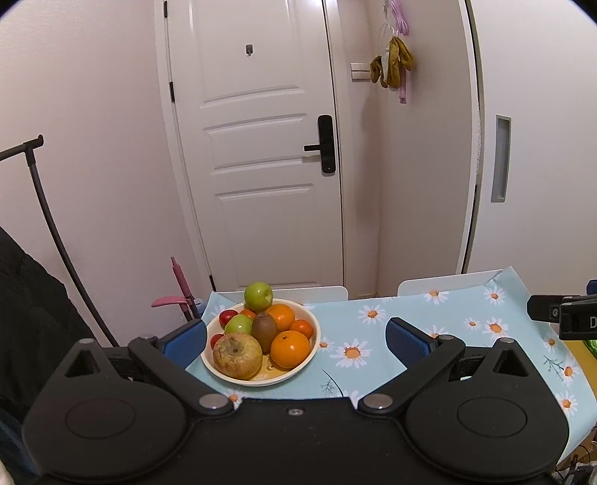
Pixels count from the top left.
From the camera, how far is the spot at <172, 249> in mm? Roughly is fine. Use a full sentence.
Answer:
The spot at <172, 249> is at a depth of 1279 millimetres.
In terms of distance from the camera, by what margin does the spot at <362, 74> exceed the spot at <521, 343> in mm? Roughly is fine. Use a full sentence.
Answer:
The offset in depth of the spot at <362, 74> relative to the spot at <521, 343> is 684 millimetres.
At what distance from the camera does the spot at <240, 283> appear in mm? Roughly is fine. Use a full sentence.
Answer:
Along the camera's viewing axis, the spot at <240, 283> is 1624 millimetres out.
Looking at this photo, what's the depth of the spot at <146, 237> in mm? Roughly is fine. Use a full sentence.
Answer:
Along the camera's viewing axis, the spot at <146, 237> is 1054 millimetres out.
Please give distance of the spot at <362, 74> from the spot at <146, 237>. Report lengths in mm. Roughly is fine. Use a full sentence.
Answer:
The segment joining the spot at <362, 74> and the spot at <146, 237> has a length of 1209 millimetres.
